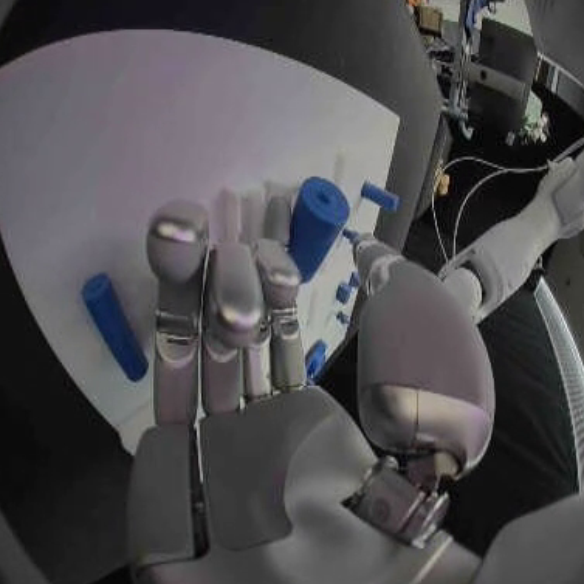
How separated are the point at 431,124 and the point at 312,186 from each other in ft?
1.79

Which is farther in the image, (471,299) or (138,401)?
(471,299)

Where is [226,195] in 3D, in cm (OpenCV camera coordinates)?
(-3.9, -4.4, 11.4)

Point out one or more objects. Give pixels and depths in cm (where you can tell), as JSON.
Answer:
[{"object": "blue cylinder", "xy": [316, 222], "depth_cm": 12.7}, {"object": "blue peg", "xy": [113, 329]}]

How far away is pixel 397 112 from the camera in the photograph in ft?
0.77

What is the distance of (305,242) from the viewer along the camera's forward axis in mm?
139

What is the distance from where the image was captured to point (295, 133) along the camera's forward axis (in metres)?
0.13

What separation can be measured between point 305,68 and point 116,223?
0.443 feet

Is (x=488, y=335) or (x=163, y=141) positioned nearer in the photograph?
(x=163, y=141)

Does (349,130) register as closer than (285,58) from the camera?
No

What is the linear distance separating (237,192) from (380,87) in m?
0.20

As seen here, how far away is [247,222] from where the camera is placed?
0.13m

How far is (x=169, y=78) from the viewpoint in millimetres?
63

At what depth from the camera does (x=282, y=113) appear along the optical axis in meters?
0.11

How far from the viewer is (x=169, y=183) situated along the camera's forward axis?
87 millimetres

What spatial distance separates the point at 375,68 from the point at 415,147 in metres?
0.28

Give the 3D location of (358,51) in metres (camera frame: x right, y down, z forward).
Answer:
(0.058, -0.172, 0.132)

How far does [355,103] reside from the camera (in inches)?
6.27
